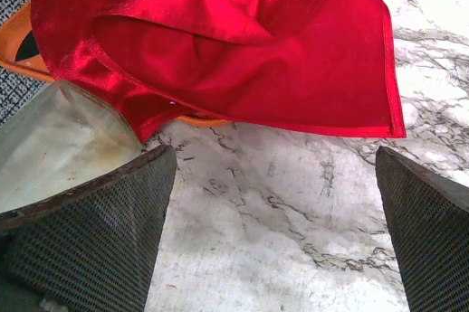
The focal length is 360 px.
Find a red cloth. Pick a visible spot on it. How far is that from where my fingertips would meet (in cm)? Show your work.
Where the fingertips would meet: at (262, 153), depth ~ 15.0 cm
Red cloth: at (222, 5), depth ~ 21.2 cm
Ahead = object depth - fingertip depth = 21.2 - 15.0 = 6.2 cm
Right of the fingertips ~ -2.7 cm
Down from the fingertips ~ -8.1 cm
Total distance = sqrt(ahead**2 + right**2 + down**2) = sqrt(6.2**2 + (-2.7)**2 + (-8.1)**2) = 10.6 cm
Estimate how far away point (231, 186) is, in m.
0.226
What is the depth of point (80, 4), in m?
0.228
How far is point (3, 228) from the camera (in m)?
0.065
